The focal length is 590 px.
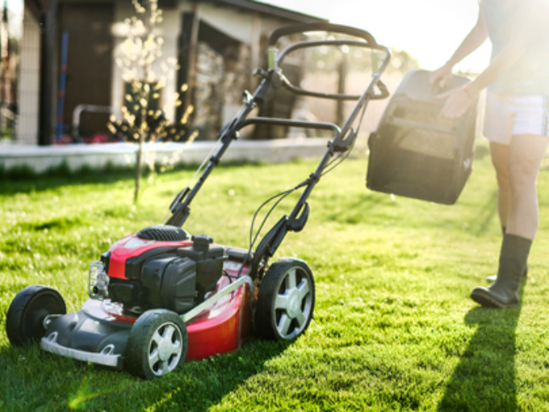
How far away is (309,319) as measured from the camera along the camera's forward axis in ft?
8.18

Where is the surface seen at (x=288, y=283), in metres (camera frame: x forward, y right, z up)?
(2.39, 0.06, -0.31)

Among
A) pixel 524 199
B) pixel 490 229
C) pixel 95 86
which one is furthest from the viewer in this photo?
pixel 95 86

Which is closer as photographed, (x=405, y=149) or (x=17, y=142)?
(x=405, y=149)

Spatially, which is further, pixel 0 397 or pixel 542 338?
pixel 542 338

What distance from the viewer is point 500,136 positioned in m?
2.89

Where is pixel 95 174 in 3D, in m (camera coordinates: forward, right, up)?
(7.30, -2.22, 0.40)

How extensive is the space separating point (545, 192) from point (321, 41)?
555cm

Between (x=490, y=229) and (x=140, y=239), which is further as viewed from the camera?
(x=490, y=229)

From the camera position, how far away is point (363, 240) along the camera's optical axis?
448cm

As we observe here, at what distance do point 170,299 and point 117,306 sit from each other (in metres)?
0.30

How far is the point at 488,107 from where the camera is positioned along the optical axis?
2941mm

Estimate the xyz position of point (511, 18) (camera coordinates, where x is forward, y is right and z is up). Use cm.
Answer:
(264, 105, 83)

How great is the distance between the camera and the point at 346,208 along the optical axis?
236 inches

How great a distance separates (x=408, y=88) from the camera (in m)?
2.90

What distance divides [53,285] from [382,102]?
12864 millimetres

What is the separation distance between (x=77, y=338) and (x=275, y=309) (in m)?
0.75

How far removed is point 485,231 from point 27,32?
8375mm

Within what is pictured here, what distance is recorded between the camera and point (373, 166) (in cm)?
303

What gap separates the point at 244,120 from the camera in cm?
277

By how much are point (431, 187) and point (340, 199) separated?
139 inches

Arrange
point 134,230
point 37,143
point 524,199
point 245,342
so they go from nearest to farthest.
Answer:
point 245,342, point 524,199, point 134,230, point 37,143

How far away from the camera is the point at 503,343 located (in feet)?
7.63
